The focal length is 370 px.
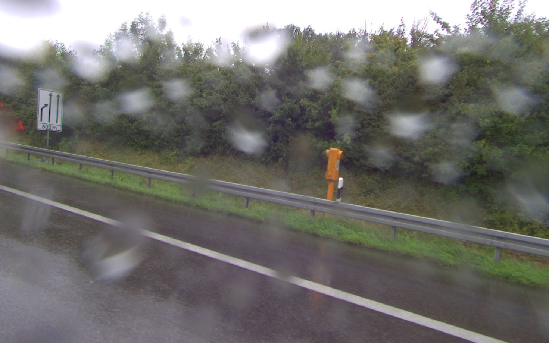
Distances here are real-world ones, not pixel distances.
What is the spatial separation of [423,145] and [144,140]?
13565mm

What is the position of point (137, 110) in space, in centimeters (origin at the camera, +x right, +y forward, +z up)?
(-686, 1818, 293)

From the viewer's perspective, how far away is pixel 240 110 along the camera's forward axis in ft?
51.7

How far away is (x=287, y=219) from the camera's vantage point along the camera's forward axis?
9.36 meters

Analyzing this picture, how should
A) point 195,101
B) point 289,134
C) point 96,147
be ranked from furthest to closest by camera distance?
1. point 96,147
2. point 195,101
3. point 289,134

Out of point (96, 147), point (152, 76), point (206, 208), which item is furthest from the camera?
point (96, 147)

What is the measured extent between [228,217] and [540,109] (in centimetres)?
915

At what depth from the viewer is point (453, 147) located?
435 inches

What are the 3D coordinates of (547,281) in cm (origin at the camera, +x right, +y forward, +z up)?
(476, 661, -184)

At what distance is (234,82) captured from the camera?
1654cm

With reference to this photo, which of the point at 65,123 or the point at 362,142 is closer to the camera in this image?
the point at 362,142

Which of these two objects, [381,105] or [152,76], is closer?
[381,105]

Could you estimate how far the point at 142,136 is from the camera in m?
18.5

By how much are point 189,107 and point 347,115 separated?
7.18 meters

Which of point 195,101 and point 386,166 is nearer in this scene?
point 386,166

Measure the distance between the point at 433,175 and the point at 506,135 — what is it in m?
2.58

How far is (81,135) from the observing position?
854 inches

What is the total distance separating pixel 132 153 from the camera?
18526 mm

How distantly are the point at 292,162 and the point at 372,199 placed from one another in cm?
358

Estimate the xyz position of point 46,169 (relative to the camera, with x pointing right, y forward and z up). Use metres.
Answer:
(-9.20, 14.60, 0.07)

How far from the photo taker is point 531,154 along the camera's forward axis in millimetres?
9901

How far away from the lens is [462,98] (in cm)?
1105

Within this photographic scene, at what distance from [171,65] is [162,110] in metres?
2.73
